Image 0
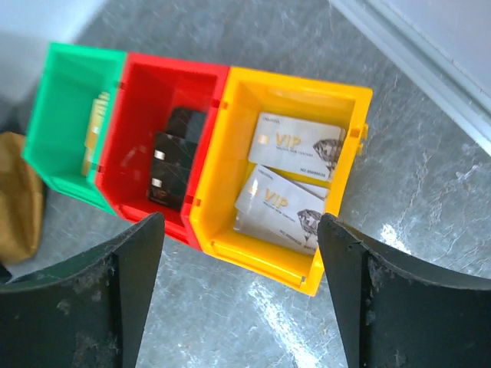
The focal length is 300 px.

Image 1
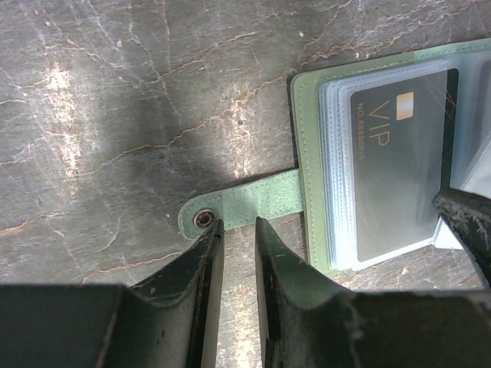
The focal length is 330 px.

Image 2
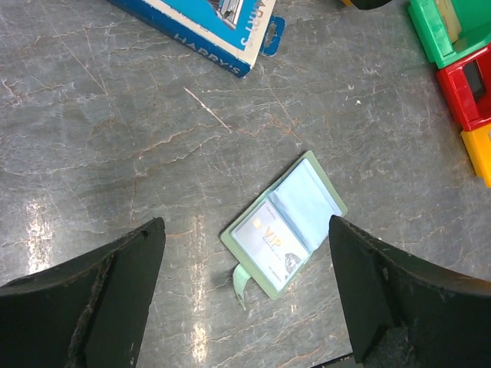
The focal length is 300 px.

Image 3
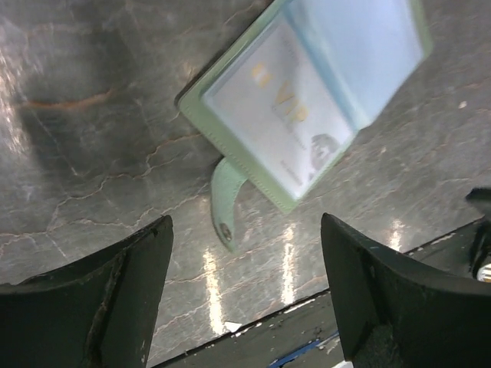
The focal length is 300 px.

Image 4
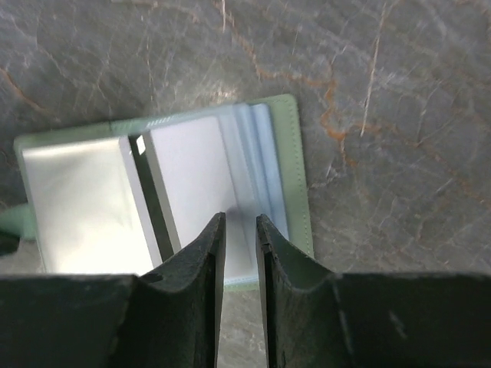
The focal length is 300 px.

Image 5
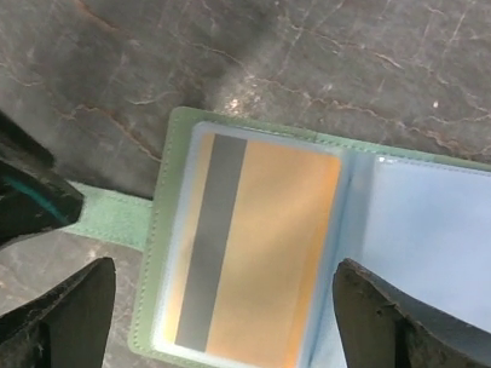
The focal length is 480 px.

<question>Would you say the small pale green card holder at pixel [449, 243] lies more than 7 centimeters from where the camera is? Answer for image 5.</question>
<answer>Yes</answer>
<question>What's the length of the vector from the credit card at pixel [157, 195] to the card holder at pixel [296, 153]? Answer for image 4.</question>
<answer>7.8 centimeters</answer>
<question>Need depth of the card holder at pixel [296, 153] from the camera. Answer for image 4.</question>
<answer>15.8 centimeters</answer>
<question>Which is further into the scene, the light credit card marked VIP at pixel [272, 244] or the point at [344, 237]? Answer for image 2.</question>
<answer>The light credit card marked VIP at pixel [272, 244]</answer>
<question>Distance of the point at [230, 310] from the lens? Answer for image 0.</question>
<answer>33.5 centimeters</answer>
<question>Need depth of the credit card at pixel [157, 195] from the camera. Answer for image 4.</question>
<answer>16.2 centimeters</answer>
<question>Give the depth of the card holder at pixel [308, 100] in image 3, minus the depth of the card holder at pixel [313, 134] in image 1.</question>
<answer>2.7 centimeters</answer>
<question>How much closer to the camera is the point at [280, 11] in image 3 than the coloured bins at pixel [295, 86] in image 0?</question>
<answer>8.9 centimeters</answer>
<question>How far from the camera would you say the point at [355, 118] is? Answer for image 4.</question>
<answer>15.3 centimeters</answer>
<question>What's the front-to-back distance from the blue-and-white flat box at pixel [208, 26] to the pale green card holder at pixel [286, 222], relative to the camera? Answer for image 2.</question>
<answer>5.9 centimeters</answer>
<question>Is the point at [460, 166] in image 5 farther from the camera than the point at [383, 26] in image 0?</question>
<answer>No</answer>
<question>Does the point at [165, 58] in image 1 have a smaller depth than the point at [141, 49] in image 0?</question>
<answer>Yes</answer>
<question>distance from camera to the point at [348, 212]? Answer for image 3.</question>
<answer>24.4 centimeters</answer>
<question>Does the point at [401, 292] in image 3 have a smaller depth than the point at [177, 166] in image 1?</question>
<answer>Yes</answer>
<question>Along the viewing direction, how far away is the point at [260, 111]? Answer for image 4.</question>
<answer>15.3 centimeters</answer>
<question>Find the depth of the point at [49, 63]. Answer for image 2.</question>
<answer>25.8 centimeters</answer>
